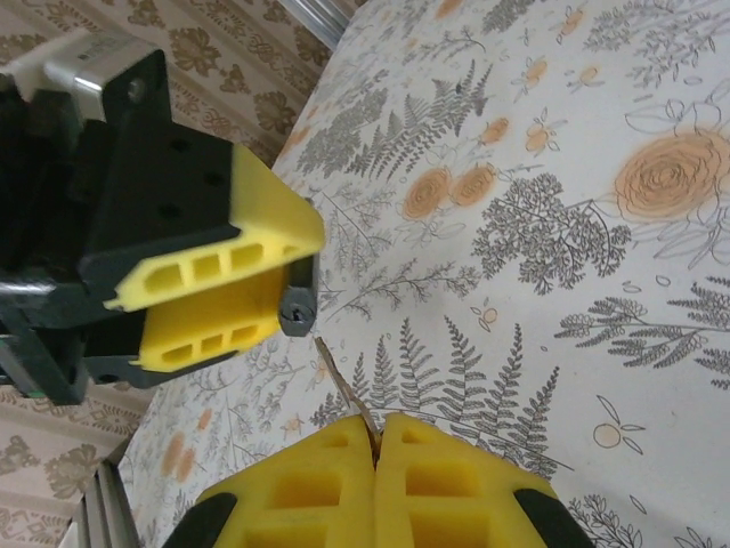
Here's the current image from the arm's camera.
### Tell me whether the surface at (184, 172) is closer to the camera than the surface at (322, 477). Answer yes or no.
No

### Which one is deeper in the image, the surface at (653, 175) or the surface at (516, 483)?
The surface at (653, 175)

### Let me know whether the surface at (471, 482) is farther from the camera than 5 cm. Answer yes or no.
Yes

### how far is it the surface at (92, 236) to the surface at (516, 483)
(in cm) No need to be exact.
About 10 cm

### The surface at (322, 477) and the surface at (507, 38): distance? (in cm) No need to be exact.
About 33 cm

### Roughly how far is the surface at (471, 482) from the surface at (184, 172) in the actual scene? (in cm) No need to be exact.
About 11 cm

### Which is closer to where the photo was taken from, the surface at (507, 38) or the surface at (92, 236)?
The surface at (92, 236)

